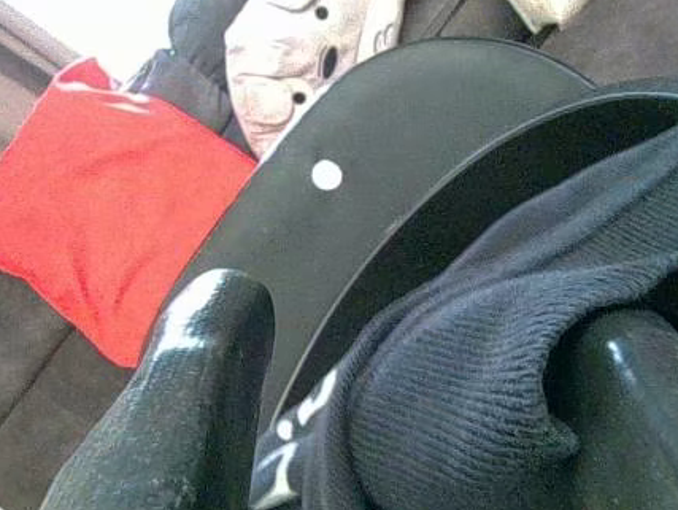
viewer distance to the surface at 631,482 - 7.1 cm.
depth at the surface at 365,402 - 11.2 cm.
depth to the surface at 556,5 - 84.6 cm.
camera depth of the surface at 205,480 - 6.2 cm.
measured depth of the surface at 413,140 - 43.3 cm.
